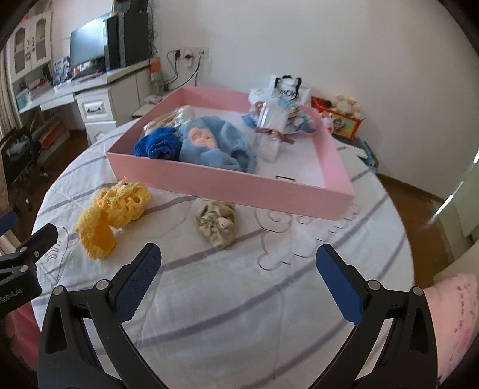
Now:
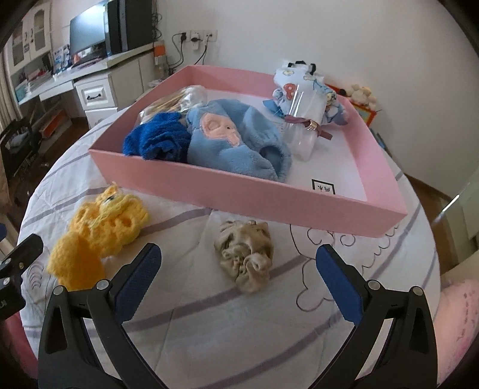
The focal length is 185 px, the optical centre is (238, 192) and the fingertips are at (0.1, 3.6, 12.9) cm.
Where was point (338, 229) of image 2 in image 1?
[296, 211]
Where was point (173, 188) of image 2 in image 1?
[169, 179]
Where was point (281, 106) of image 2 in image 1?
[256, 120]
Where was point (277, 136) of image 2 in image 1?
[244, 143]
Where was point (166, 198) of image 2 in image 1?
[163, 189]
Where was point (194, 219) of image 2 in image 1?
[183, 202]
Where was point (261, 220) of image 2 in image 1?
[231, 201]
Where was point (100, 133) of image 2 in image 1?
[111, 141]
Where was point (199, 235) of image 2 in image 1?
[186, 213]
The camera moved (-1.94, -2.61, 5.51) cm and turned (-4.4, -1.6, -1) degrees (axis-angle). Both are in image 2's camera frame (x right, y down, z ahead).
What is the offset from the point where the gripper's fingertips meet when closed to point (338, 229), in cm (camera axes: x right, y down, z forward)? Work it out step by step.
In image 1: (296, 211)
Lens distortion: too large to triangulate
Estimated depth: about 14.3 cm
Right of the camera: about 8.8 cm
Down from the camera: about 3.2 cm
Offset = (right, down, depth) - fingertips = (8.8, 3.2, 14.3) - (0.1, 3.6, 12.9) = (8.7, -0.4, 1.4) cm
Between the fingers? no
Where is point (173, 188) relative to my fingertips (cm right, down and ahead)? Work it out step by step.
In image 1: (169, 179)
Lens distortion: small
Corrected for the turn = (169, 179) rotated by (4.4, 1.6, 1) degrees = (175, 164)
Shift in y = 164 - 188 = -24 px
Pixels from centre = 164 - 192 = -28 px
Depth = (focal length * move down - pixels from centre * move ahead) / shift = (185 * (-2.61) - (-28) * 5.51) / (-24) = (-482.85 - (-154.28)) / (-24) = -328.57 / (-24) = 13.7 cm
Right of the camera: about -5.0 cm
Down from the camera: about -0.4 cm
Offset = (right, down, depth) - fingertips = (-5.0, -0.4, 13.7) - (0.1, 3.6, 12.9) = (-5.1, -4.0, 0.8) cm
Between the fingers? no
